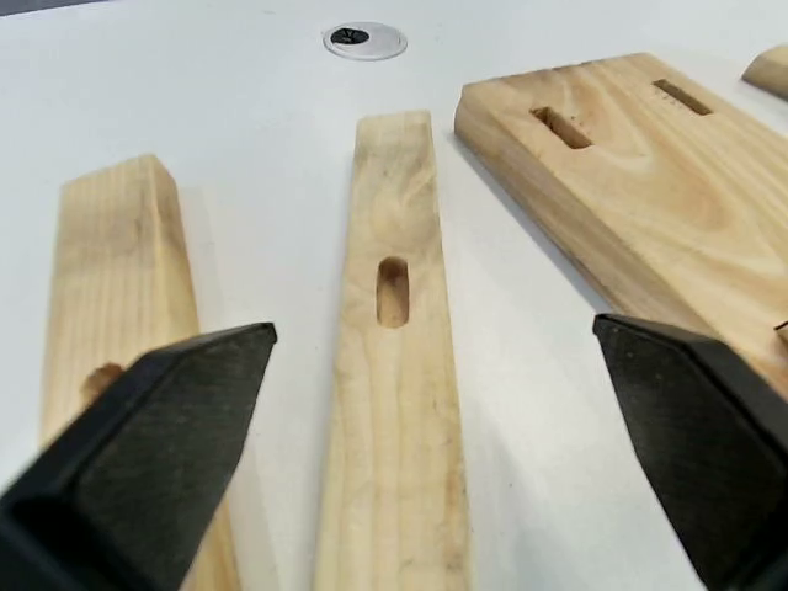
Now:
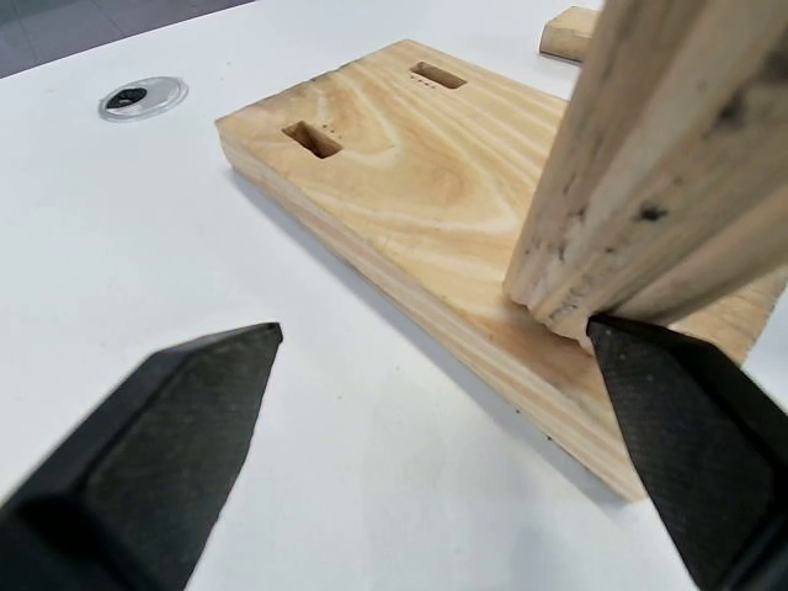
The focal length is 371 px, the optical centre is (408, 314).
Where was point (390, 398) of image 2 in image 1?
hidden
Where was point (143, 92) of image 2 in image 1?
[365, 36]
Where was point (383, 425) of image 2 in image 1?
hidden
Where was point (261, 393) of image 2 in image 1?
on the gripper
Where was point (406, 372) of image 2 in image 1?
hidden
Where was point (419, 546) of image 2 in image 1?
hidden
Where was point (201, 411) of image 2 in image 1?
on the gripper
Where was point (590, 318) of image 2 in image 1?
out of view
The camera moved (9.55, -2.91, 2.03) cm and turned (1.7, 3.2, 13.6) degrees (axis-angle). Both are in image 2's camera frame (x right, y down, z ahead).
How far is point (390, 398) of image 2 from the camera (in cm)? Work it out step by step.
Match in image 1: hidden, so can't triangulate
Depth ~ 14.9 cm
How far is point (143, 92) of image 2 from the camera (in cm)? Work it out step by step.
Match in image 1: (365, 36)
Lens distortion: small
Corrected for the turn = (365, 36) rotated by (-1.7, -3.2, -13.6) degrees = (283, 69)
Shift in x = 283 - 143 = 140 px
Pixels from centre = 283 - 408 = -125 px
Depth = (focal length * move right - pixels from centre * move ahead) / shift = (371 * 9.55 - (-125) * 2.03) / 140 = (3543.05 - (-253.75)) / 140 = 3796.8 / 140 = 27.1 cm
